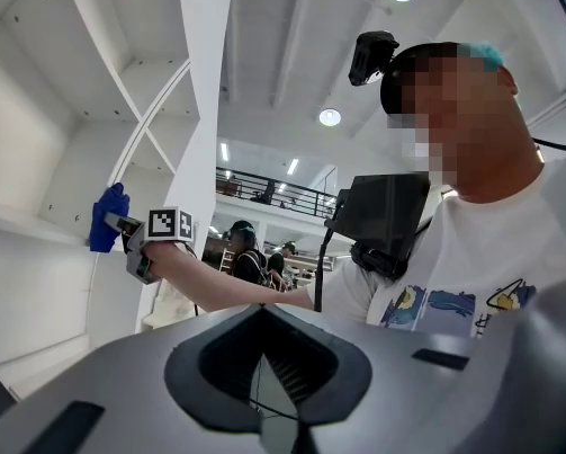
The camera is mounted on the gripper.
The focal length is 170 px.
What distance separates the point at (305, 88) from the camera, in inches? 151.7 in
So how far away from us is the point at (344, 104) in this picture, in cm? 399.4 cm
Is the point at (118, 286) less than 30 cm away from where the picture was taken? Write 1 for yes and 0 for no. 0
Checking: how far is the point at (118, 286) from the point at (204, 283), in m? 0.490 m
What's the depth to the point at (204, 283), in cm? 29.7 cm
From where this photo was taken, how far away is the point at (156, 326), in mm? 870 mm
